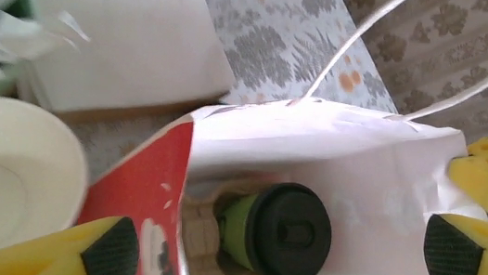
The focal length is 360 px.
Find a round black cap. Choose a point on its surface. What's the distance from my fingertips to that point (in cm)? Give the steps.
Where the fingertips would meet: pixel (281, 232), depth: about 9.4 cm
Round black cap: pixel (288, 225), depth: about 30.6 cm
Ahead = object depth - fingertip depth = 30.6 - 9.4 = 21.2 cm
Right of the fingertips: about 1.0 cm
Down from the fingertips: about 7.2 cm
Straight-line distance = sqrt(ahead^2 + right^2 + down^2) = sqrt(21.2^2 + 1.0^2 + 7.2^2) = 22.4 cm
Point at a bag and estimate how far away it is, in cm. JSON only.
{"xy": [375, 164], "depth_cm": 29.9}
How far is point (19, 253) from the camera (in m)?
0.072
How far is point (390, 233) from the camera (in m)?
0.289
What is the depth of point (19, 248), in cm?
7.4
